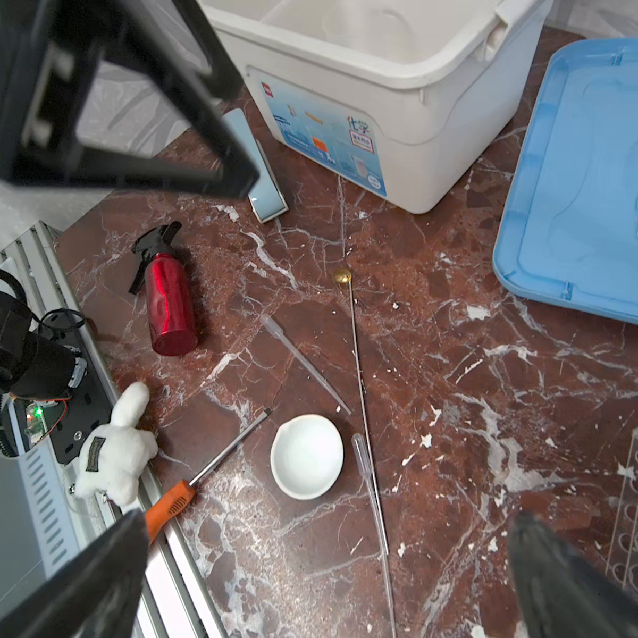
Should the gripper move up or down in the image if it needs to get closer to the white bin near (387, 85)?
up
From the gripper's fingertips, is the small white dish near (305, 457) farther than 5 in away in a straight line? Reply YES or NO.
YES
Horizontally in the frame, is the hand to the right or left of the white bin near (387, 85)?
left
